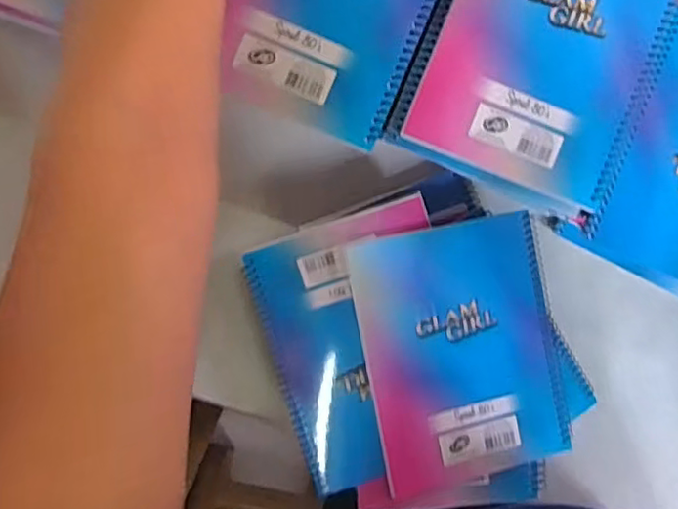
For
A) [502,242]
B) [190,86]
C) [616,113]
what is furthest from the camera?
[502,242]

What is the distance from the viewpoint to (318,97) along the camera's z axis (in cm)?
40.2

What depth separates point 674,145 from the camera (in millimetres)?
418

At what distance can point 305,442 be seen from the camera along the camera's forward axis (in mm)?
525

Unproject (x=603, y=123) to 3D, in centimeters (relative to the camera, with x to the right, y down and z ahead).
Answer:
(18.3, -9.0, 40.6)

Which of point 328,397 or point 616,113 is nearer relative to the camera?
point 616,113

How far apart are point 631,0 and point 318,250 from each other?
0.963 ft

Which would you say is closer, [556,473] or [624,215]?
[624,215]

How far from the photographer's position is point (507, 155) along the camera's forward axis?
1.352 feet

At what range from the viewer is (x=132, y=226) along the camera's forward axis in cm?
22.7

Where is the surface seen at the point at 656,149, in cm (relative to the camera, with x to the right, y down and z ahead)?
(22.7, -7.4, 41.7)

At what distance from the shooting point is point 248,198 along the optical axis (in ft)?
1.734

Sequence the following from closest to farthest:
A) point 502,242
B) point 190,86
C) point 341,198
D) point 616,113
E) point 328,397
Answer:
point 190,86 → point 616,113 → point 502,242 → point 341,198 → point 328,397

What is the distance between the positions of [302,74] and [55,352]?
0.251 meters

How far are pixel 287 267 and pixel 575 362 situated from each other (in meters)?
0.253

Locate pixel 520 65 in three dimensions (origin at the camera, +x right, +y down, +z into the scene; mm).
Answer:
(123, -128, 399)

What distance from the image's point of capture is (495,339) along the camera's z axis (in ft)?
1.646

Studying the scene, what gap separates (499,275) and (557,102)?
5.91 inches

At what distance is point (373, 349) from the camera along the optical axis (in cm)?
49.9

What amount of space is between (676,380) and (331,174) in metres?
0.361

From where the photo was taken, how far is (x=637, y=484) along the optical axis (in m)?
0.560

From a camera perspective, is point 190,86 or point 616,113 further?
point 616,113

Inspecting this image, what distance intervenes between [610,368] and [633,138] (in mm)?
230
